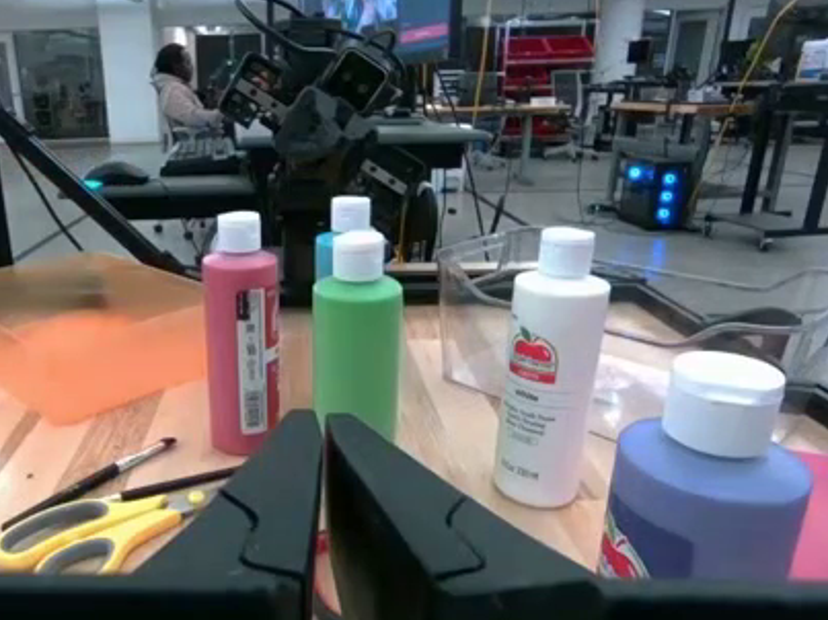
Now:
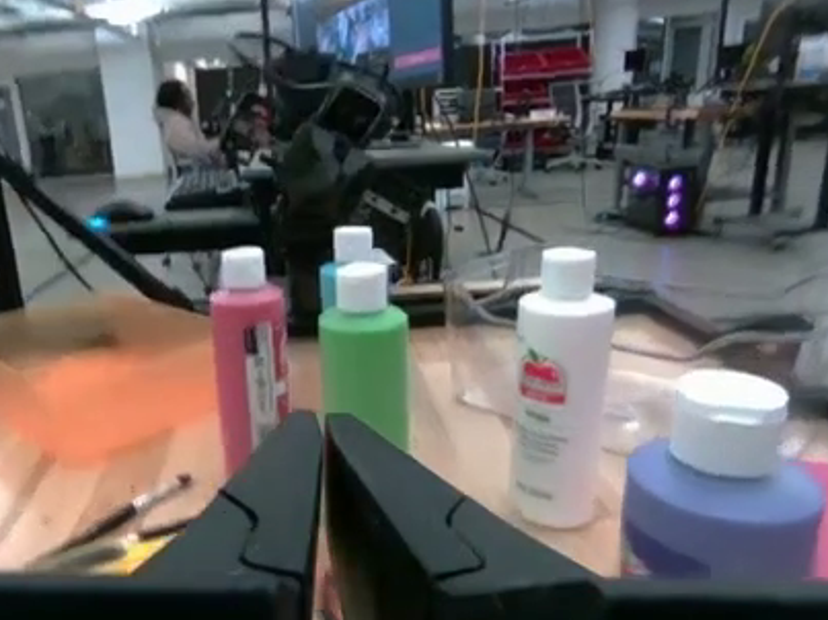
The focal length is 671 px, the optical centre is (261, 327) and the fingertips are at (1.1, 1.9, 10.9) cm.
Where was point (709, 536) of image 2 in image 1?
[697, 514]
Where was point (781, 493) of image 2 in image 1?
[771, 475]
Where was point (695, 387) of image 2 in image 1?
[693, 366]
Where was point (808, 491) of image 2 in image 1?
[797, 474]
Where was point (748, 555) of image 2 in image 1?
[735, 533]
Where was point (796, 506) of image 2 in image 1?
[785, 487]
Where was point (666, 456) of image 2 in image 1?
[659, 434]
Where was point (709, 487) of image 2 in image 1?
[700, 466]
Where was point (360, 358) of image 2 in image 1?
[353, 327]
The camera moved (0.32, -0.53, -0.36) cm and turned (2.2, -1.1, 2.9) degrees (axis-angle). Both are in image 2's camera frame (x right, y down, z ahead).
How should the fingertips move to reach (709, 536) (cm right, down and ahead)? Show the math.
In image 1: (697, 514)
Lens distortion: small
Without the rotation = (697, 514) rotated by (-2.2, 1.1, -2.9) degrees = (730, 521)
Shift in x = 730 - 709 = 21 px
Pixels from centre = 730 - 261 = 469 px
Depth = (focal length * move right - pixels from centre * move ahead) / shift = (671 * 0.32 - 469 * (-0.36)) / 21 = (214.72 - (-168.84)) / 21 = 383.56 / 21 = 18.3 cm
Right of the camera ~ 12.4 cm
Down from the camera ~ 5.8 cm
Offset = (right, down, depth) - fingertips = (12.4, 5.8, 18.3) - (1.1, 1.9, 10.9) = (11.3, 3.9, 7.4) cm
Between the fingers? no
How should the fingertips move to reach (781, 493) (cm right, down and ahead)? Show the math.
In image 1: (771, 475)
Lens distortion: small
Without the rotation = (771, 475) rotated by (-2.2, 1.1, -2.9) degrees = (804, 478)
Shift in x = 804 - 781 = 23 px
Pixels from centre = 804 - 261 = 543 px
Depth = (focal length * move right - pixels from centre * move ahead) / shift = (671 * 0.32 - 543 * (-0.36)) / 23 = (214.72 - (-195.48)) / 23 = 410.2 / 23 = 17.8 cm
Right of the camera ~ 14.0 cm
Down from the camera ~ 4.5 cm
Offset = (right, down, depth) - fingertips = (14.0, 4.5, 17.8) - (1.1, 1.9, 10.9) = (12.9, 2.6, 6.9) cm
Between the fingers? no
